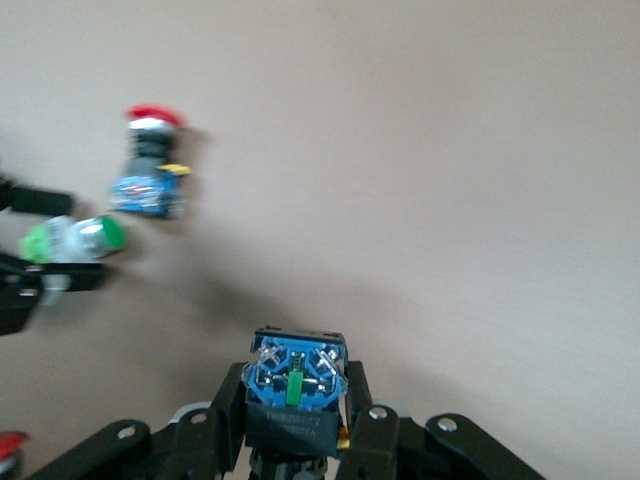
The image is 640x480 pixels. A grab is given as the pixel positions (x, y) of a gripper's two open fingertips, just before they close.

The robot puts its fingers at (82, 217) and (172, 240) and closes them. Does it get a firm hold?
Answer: No

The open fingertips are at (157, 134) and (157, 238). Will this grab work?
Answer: No

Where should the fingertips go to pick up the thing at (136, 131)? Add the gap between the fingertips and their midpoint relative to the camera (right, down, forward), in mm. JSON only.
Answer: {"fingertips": [[154, 226], [175, 110]], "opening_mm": 88, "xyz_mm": [-115, -54, 282]}

